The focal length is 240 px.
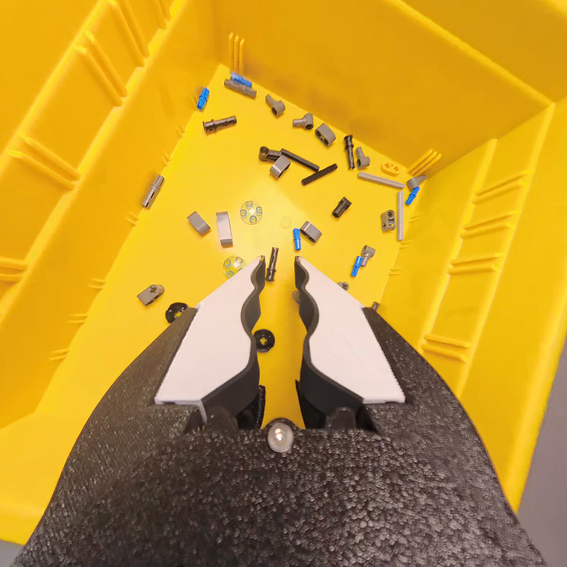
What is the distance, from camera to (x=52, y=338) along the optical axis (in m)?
0.134

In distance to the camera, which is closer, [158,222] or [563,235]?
[563,235]

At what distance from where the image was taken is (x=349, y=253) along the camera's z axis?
0.594 ft

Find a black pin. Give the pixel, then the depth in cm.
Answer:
[272,267], 16.7 cm

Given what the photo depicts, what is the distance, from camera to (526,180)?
118mm

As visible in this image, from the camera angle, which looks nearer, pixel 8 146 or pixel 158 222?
pixel 8 146

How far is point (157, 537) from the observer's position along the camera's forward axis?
39 millimetres

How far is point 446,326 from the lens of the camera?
126 millimetres

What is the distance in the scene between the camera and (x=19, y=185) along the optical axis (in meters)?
0.091

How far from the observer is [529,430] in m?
0.083

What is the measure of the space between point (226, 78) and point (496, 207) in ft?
0.640

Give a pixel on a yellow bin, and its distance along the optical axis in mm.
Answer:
(91, 153), 112 mm

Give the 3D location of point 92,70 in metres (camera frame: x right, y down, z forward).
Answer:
(-0.078, -0.087, 0.097)

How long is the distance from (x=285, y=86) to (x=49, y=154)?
15.0 cm

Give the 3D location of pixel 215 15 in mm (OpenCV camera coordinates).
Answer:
(-42, -164, 146)

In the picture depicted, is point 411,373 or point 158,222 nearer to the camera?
point 411,373

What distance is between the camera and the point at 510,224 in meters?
0.116

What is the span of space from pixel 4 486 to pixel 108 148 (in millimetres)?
162

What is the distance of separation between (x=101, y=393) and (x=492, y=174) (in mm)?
272
